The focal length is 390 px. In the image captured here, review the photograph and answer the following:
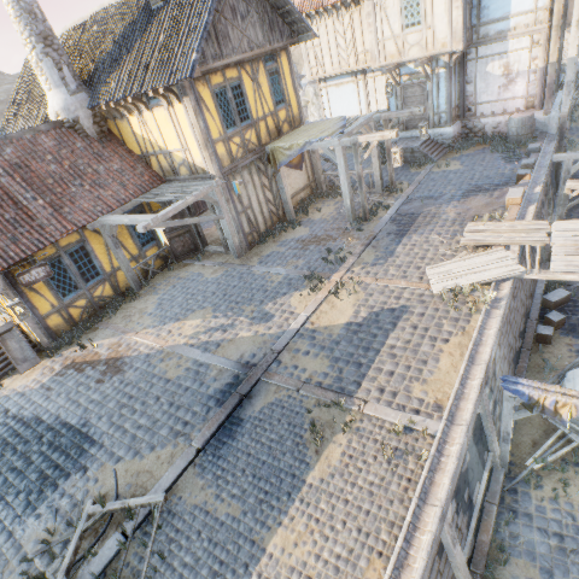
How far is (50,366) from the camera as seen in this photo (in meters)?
11.2

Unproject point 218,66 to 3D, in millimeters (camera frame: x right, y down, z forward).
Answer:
(-2227, -6980, 12312)

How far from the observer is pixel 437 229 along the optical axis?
487 inches

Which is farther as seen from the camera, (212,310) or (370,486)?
(212,310)

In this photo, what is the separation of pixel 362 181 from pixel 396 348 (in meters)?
7.00

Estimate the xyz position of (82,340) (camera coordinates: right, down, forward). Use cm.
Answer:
(-653, 163, 1201)

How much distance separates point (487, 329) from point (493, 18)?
1460cm

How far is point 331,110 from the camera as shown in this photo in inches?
903

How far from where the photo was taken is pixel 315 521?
5774 mm

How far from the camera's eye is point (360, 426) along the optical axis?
7.00 metres

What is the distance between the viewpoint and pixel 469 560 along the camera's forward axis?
7192mm

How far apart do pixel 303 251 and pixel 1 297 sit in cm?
929

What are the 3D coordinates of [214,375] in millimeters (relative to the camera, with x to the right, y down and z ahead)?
(-1798, 2065, 9098)

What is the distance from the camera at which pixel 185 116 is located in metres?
12.1

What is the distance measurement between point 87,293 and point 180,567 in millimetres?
9583

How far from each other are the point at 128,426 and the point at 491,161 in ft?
53.5

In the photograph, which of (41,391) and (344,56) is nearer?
(41,391)

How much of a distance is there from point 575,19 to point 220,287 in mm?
16224

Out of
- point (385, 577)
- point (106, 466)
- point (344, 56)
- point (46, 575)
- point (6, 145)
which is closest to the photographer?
point (385, 577)

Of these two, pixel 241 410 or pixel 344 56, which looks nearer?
pixel 241 410

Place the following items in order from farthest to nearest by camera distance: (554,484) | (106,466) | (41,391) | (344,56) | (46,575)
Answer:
(344,56), (41,391), (554,484), (106,466), (46,575)

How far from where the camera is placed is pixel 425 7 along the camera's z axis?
16085mm

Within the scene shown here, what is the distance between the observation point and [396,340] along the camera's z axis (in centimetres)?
860
